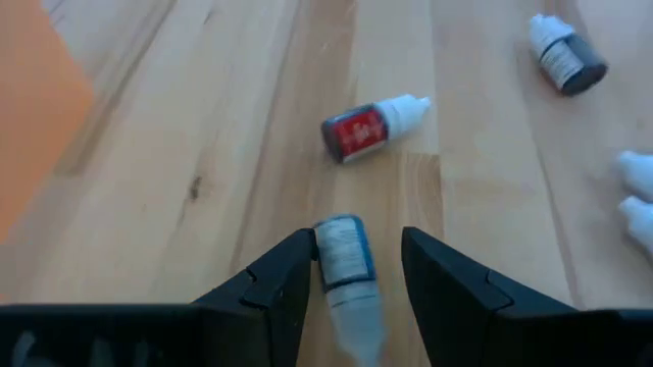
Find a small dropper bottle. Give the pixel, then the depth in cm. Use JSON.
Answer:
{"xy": [345, 267], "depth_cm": 10.4}

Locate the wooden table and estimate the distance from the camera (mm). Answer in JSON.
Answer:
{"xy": [204, 153], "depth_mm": 147}

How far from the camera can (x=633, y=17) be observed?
0.188 metres

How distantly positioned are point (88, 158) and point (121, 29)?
3.58 inches

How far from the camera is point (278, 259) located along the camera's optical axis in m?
0.080

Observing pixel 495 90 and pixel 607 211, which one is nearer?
pixel 607 211

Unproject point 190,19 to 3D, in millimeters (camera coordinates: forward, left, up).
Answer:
(193, 82, 98)

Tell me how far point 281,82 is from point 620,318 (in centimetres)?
15.9

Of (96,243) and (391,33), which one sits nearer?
(96,243)

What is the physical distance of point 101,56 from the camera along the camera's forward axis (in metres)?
0.179

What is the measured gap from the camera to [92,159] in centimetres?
14.6

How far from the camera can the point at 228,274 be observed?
121 millimetres

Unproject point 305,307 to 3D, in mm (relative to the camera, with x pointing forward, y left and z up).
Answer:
(94, 7, -34)

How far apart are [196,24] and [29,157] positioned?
110mm

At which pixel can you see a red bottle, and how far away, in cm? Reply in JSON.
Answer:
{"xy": [369, 126], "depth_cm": 13.3}

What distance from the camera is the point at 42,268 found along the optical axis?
0.122 meters

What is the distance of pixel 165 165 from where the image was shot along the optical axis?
0.472ft

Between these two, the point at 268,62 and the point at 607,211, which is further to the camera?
the point at 268,62

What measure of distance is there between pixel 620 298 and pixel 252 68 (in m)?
0.184

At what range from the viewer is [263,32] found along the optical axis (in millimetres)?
187
